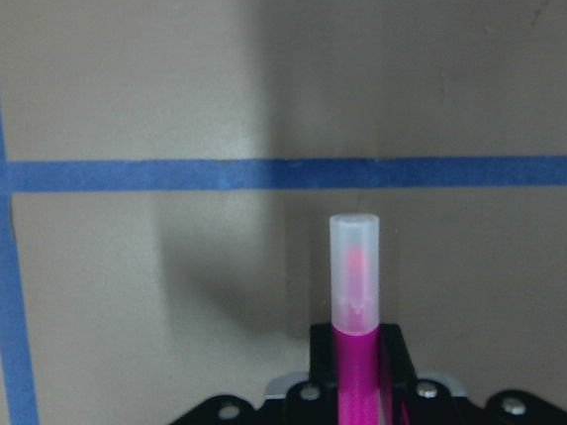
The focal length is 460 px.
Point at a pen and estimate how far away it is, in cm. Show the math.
Position in the image: (352, 231)
Edge pixels: (331, 319), (378, 319)
Apparent size = 378 − 331 = 47 px
Real size ≈ 1.5 cm
Depth = focal length × real size / apparent size = 460 × 1.5 / 47 = 14.7 cm
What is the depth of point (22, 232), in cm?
15.0
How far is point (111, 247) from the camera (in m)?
0.153
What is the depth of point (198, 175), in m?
0.150
